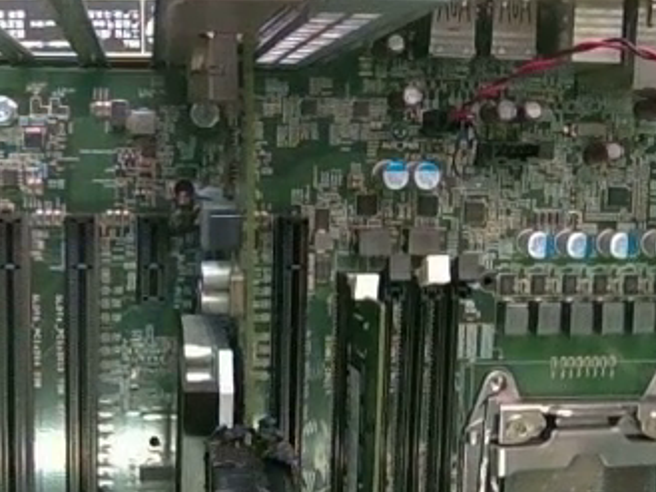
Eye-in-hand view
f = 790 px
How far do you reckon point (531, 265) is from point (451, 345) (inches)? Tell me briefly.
Point (531, 265) and point (451, 345) sit about 1.4 inches from each other.
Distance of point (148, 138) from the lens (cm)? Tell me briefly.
Point (148, 138) lies at roughly 22.5 centimetres from the camera.
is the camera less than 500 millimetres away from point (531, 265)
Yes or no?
yes
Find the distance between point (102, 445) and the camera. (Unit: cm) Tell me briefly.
Point (102, 445) sits 23.1 centimetres from the camera.
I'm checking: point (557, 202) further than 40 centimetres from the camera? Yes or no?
no
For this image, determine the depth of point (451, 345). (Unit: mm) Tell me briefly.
Point (451, 345) sits 250 millimetres from the camera.
